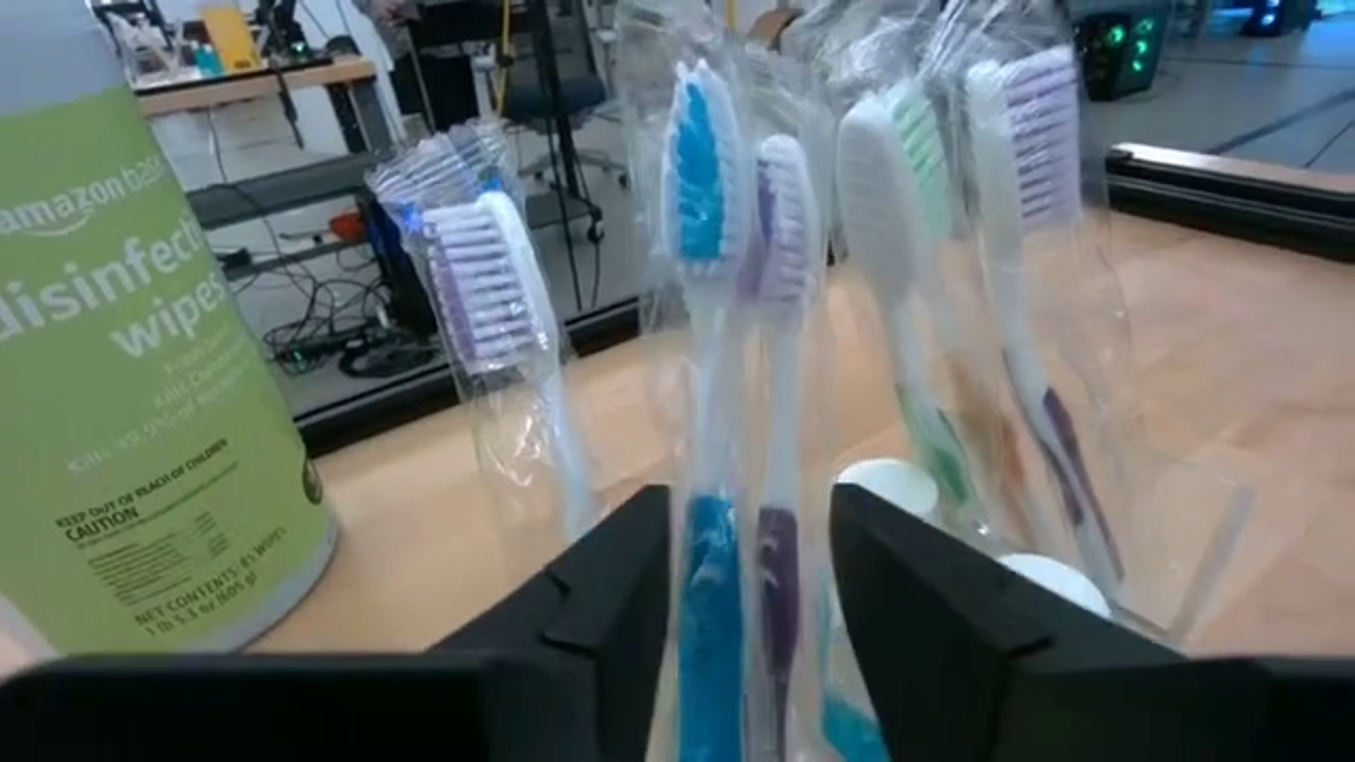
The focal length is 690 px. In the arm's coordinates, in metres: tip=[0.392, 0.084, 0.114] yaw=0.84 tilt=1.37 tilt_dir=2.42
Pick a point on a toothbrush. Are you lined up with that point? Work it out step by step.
Toothbrush: at (1023, 92)
Where the gripper would land if it went straight down: (746, 507)
Offset right in the image ≈ 0.045 m
Offset up in the image ≈ 0.032 m
Image right, in the arm's axes = (cos(yaw), sin(yaw)) = (cos(0.84), sin(0.84)) = (0.667, 0.745)
Image up, in the arm's axes = (-sin(yaw), cos(yaw)) = (-0.745, 0.667)
Move = offset right × image right + offset up × image up = 0.045 × (0.667, 0.745) + 0.032 × (-0.745, 0.667) = (0.006, 0.055) m
Target = tip + move = (0.392, 0.084) + (0.006, 0.055) = (0.398, 0.139) m
Distance to move = √(0.006² + 0.055²) = 0.055 m
Lined up (within 0.02 m)? 0.055 ≥ 0.02, so no
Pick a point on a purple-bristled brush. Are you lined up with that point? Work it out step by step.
Purple-bristled brush: at (784, 265)
Where the gripper would land if it went straight down: (746, 507)
Offset right in the image ≈ 0.006 m
Offset up in the image ≈ 0.012 m
Image right, in the arm's axes = (cos(yaw), sin(yaw)) = (cos(0.84), sin(0.84)) = (0.667, 0.745)
Image up, in the arm's axes = (-sin(yaw), cos(yaw)) = (-0.745, 0.667)
Move = offset right × image right + offset up × image up = 0.006 × (0.667, 0.745) + 0.012 × (-0.745, 0.667) = (-0.005, 0.012) m
Target = tip + move = (0.392, 0.084) + (-0.005, 0.012) = (0.387, 0.096) m
Distance to move = √((-0.005)² + 0.012²) = 0.013 m
Lined up (within 0.02 m)? 0.013 < 0.02, so yes
